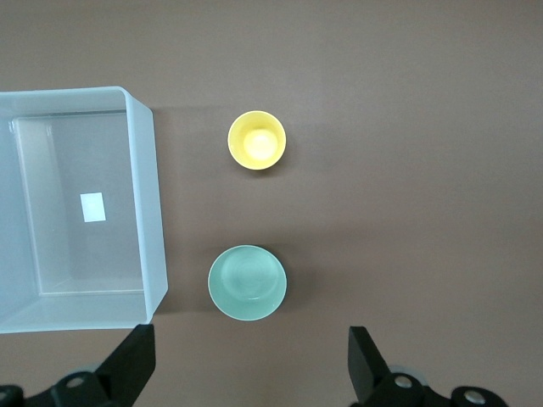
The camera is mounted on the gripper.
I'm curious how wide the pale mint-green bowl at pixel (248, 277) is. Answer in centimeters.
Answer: The pale mint-green bowl at pixel (248, 277) has a width of 12.2 cm.
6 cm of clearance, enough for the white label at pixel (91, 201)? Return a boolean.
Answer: True
